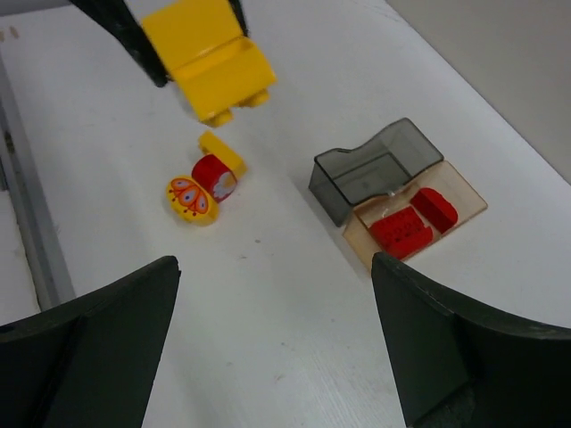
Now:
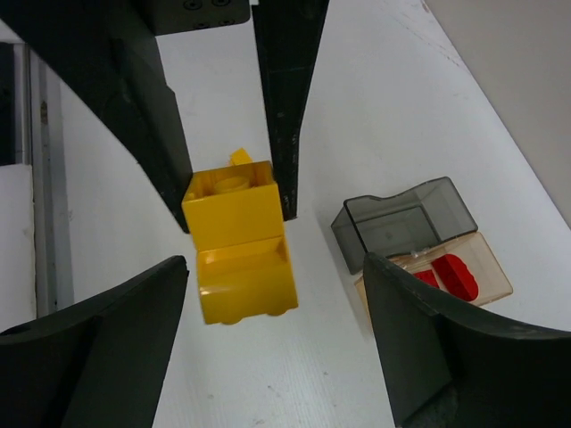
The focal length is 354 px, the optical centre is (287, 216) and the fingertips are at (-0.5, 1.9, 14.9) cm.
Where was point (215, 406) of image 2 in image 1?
[235, 371]
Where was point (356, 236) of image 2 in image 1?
[336, 192]
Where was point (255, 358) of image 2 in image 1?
[263, 320]
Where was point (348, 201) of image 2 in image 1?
[318, 158]
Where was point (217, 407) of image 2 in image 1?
[237, 371]
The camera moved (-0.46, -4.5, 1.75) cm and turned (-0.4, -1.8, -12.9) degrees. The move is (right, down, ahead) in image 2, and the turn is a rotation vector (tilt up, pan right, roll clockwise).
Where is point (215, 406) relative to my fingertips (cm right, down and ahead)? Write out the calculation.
Match in image 1: (235, 371)
Lens distortion: small
With the camera's turn undone = (235, 371) rotated by (0.4, 1.8, 12.9) degrees = (214, 353)
Shift in y = 353 - 406 = -53 px
Pixels from centre = 353 - 216 = 137 px
Depth = (focal length * move down - pixels from centre * move ahead) / shift = (354 * (-4.5) - 137 * 1.75) / (-53) = (-1593 - 239.75) / (-53) = -1832.75 / (-53) = 34.6 cm
Right of the camera ~ -7.1 cm
Down from the camera ~ 18.8 cm
Offset = (right, down, depth) - fingertips = (-7.1, 18.8, 34.6) - (-0.5, 1.9, 14.9) = (-6.6, 16.9, 19.7) cm
Would closing now pinch that exact spot? no
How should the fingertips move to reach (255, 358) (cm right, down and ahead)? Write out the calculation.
Match in image 1: (263, 320)
Lens distortion: small
With the camera's turn undone = (263, 320) rotated by (0.4, 1.8, 12.9) degrees = (252, 310)
Shift in y = 310 - 358 = -48 px
Pixels from centre = 310 - 216 = 94 px
Depth = (focal length * move down - pixels from centre * move ahead) / shift = (354 * (-4.5) - 94 * 1.75) / (-48) = (-1593 - 164.5) / (-48) = -1757.5 / (-48) = 36.6 cm
Right of the camera ~ -3.3 cm
Down from the camera ~ 14.8 cm
Offset = (right, down, depth) - fingertips = (-3.3, 14.8, 36.6) - (-0.5, 1.9, 14.9) = (-2.8, 12.9, 21.7) cm
Would closing now pinch that exact spot? no
